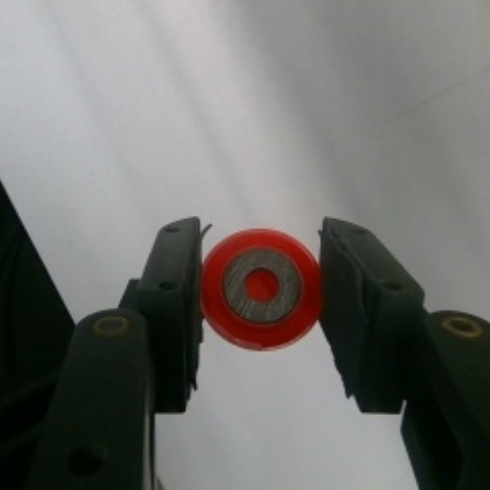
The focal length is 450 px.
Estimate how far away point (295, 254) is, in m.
0.095
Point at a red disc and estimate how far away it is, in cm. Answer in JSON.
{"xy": [258, 335], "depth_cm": 9.0}
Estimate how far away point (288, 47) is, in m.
0.248
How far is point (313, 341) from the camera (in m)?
0.255
